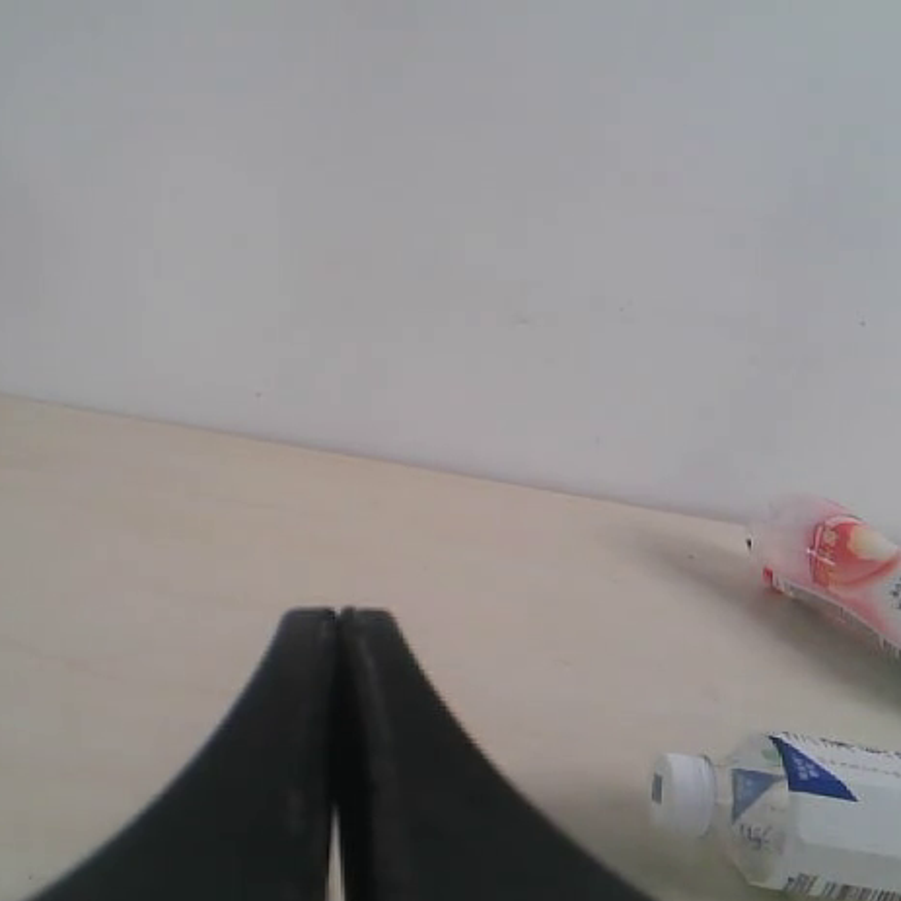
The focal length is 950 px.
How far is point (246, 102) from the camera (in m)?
0.598
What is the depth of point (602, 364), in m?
0.677
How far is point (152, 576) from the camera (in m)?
0.526
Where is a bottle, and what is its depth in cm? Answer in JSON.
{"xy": [828, 818], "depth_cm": 36.9}
